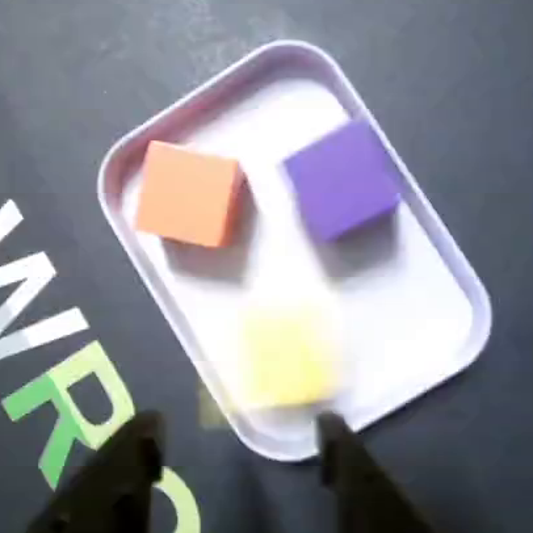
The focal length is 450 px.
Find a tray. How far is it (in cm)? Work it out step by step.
Pixel: (408, 294)
Edge pixels: (189, 93), (392, 410)
Size in pixels = √((392 − 189)² + (410 − 93)²) = 376 px
Actual size ≈ 10.8 cm
Distance from the camera = focal length × actual size ÷ size in pixels = 450 × 10.8 ÷ 376 = 12.9 cm
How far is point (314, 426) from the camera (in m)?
0.139
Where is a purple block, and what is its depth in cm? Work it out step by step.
Pixel: (344, 176)
Edge pixels: (321, 139), (363, 222)
Size in pixels = √((363 − 321)² + (222 − 139)²) = 93 px
Actual size ≈ 2.3 cm
Distance from the camera = focal length × actual size ÷ size in pixels = 450 × 2.3 ÷ 93 = 11.1 cm
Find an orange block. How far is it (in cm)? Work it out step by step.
Pixel: (189, 188)
Edge pixels: (179, 241), (198, 152)
Size in pixels = √((198 − 179)² + (241 − 152)²) = 91 px
Actual size ≈ 2.3 cm
Distance from the camera = focal length × actual size ÷ size in pixels = 450 × 2.3 ÷ 91 = 11.4 cm
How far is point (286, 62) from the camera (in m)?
0.136
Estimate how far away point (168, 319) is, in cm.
13.4
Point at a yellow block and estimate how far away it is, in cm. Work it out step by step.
Pixel: (289, 352)
Edge pixels: (287, 307), (292, 405)
Size in pixels = √((292 − 287)² + (405 − 307)²) = 98 px
Actual size ≈ 3.0 cm
Distance from the camera = focal length × actual size ÷ size in pixels = 450 × 3.0 ÷ 98 = 13.8 cm
